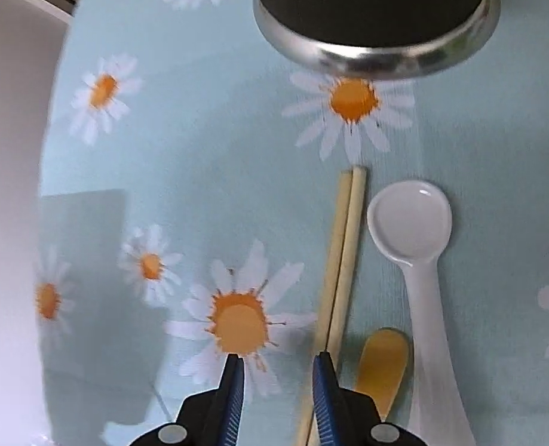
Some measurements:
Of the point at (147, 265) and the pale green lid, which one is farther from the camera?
Pale green lid not found.

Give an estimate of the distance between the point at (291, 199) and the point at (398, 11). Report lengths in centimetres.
8.5 cm.

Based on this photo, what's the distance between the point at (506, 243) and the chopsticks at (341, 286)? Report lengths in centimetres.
6.5 cm.

